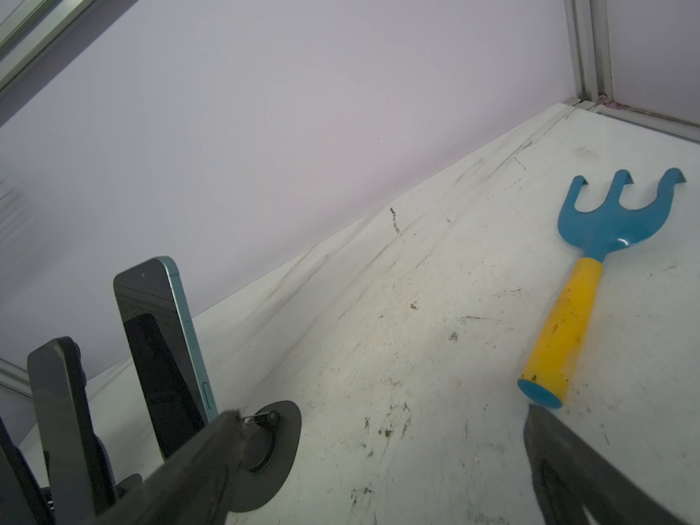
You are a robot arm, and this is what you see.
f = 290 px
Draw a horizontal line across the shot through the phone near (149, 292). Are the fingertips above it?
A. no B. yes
A
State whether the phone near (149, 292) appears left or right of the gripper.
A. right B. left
B
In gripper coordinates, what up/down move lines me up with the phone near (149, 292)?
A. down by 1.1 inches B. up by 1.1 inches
A
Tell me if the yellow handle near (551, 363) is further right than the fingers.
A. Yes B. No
A
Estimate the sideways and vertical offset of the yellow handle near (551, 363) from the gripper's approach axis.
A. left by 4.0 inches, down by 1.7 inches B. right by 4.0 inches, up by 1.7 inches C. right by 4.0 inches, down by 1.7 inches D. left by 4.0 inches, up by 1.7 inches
C
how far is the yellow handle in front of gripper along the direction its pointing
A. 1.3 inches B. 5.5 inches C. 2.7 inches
C
